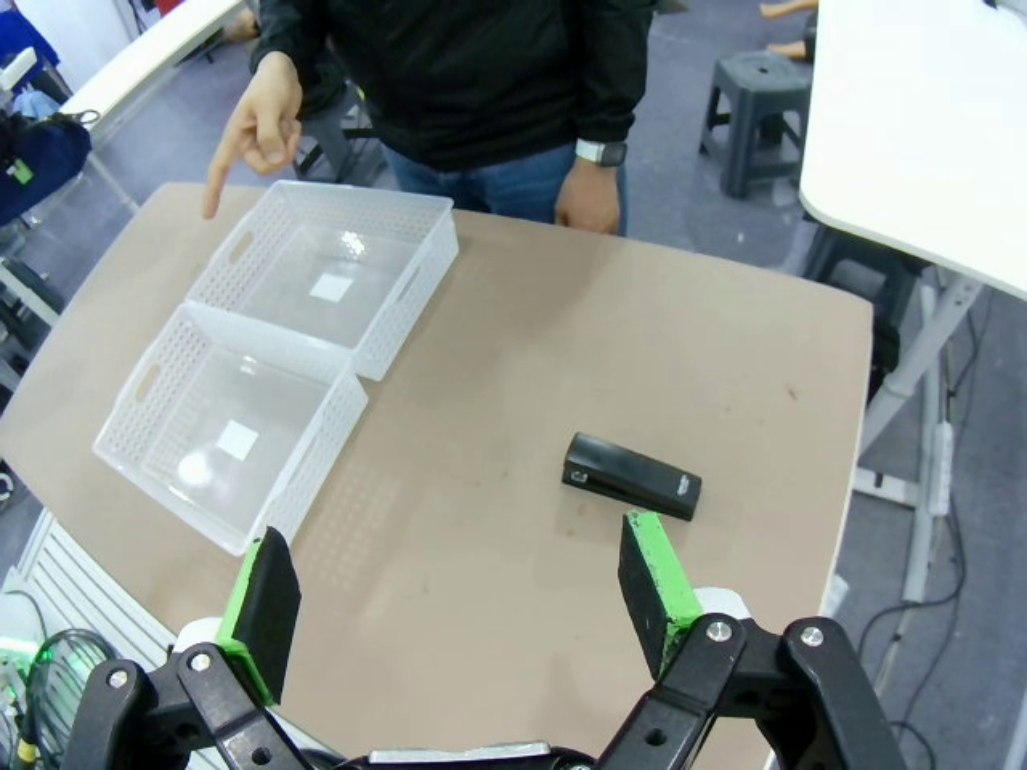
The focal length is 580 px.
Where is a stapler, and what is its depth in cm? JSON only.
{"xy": [633, 475], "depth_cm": 45.4}
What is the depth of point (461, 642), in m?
0.457
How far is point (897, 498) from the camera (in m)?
1.227
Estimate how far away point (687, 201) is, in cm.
184.0
